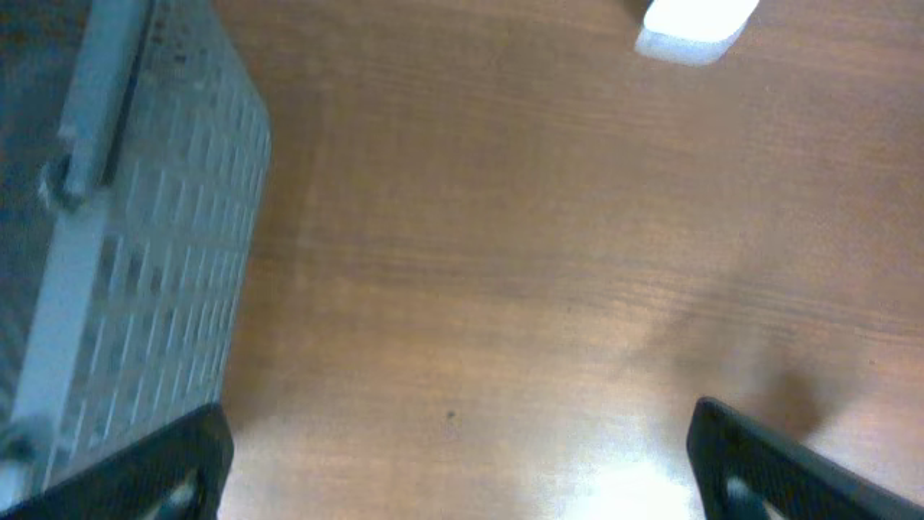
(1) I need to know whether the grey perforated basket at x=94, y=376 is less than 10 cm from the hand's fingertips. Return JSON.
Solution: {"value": false}
